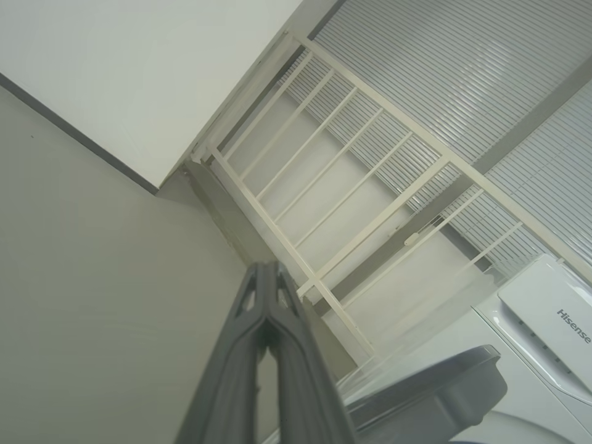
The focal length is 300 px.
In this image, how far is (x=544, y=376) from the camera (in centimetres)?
43.0

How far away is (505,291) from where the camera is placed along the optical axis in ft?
1.499

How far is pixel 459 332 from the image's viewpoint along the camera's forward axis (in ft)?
1.542

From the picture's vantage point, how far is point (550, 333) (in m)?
0.426

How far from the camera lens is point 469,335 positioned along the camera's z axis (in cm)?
46.5

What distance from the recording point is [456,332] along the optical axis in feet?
1.547

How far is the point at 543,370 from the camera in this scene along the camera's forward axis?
1.413 ft

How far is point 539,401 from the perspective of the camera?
0.431m

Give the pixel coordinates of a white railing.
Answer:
(349, 204)
